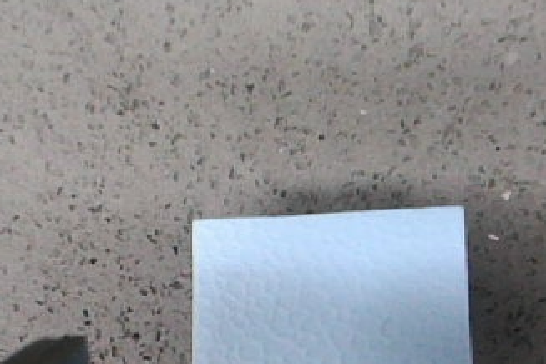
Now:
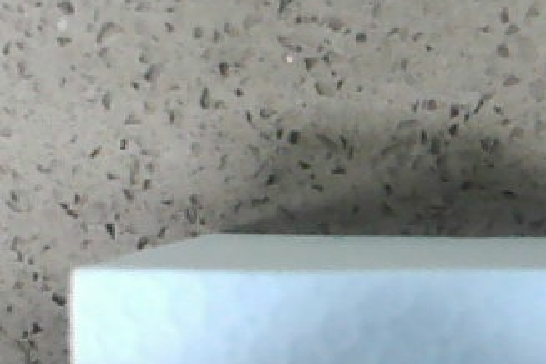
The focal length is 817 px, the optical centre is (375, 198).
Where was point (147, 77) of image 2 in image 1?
[199, 162]
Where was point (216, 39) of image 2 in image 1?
[239, 140]
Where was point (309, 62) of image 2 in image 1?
[292, 151]
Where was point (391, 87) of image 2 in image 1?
[339, 164]
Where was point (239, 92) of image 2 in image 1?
[252, 169]
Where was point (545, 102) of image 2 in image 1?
[426, 170]
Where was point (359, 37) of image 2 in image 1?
[320, 137]
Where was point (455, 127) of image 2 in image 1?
[375, 185]
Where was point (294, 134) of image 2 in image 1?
[283, 192]
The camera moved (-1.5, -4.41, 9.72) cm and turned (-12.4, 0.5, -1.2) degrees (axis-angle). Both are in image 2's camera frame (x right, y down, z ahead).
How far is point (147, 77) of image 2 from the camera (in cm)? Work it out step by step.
Match in image 1: (199, 162)
Lens distortion: small
Corrected for the turn = (199, 162) rotated by (12.4, -0.5, 1.2) degrees = (188, -24)
Disparity in y = -24 - 77 = -101 px
Pixels from centre = -24 - 198 = -222 px
Depth = (focal length * move down - pixels from centre * move ahead) / disparity = (817 * (-4.41) - (-222) * 9.72) / (-101) = (-3602.97 - (-2157.84)) / (-101) = -1445.13 / (-101) = 14.3 cm
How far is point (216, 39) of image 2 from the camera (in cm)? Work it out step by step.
Match in image 1: (239, 140)
Lens distortion: small
Corrected for the turn = (239, 140) rotated by (12.4, -0.5, 1.2) degrees = (229, -47)
Disparity in y = -47 - 39 = -86 px
Pixels from centre = -47 - 198 = -245 px
Depth = (focal length * move down - pixels from centre * move ahead) / disparity = (817 * (-4.41) - (-245) * 9.72) / (-86) = (-3602.97 - (-2381.4)) / (-86) = -1221.57 / (-86) = 14.2 cm
